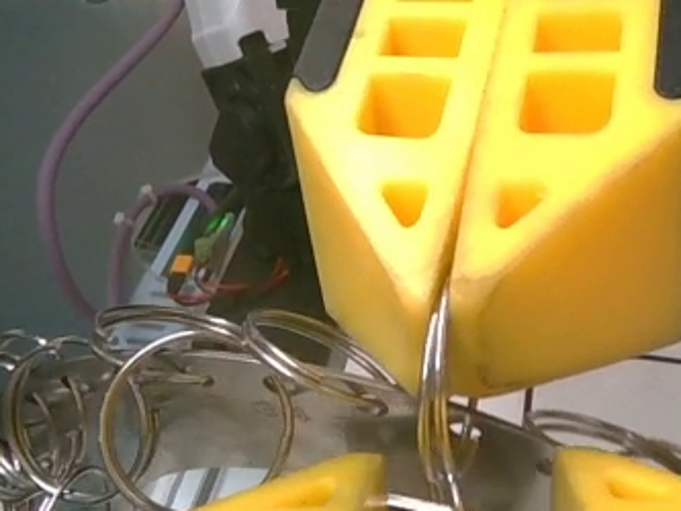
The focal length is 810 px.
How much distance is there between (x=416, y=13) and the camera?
10.3cm

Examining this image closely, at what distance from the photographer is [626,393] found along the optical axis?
1.356ft

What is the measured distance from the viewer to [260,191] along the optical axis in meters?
0.421

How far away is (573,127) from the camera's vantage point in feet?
0.304

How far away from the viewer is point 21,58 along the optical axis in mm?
662

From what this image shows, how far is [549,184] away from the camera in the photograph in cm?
8.1

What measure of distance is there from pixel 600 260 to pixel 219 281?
1.308 feet

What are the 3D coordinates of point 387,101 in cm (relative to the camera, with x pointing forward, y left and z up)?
(9.9, -0.6, 1.9)

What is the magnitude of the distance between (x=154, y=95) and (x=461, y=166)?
56.5 centimetres

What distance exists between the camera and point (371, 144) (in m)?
0.092

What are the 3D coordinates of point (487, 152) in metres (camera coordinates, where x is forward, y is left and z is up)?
(0.086, -0.016, 0.011)

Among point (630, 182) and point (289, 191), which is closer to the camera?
point (630, 182)

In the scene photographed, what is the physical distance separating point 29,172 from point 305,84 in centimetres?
50.6

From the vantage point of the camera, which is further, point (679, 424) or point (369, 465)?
point (679, 424)

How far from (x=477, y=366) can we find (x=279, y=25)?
0.317m

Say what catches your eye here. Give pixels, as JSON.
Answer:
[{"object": "thin wire keyring", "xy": [434, 403]}]

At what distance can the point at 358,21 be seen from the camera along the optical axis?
0.347ft
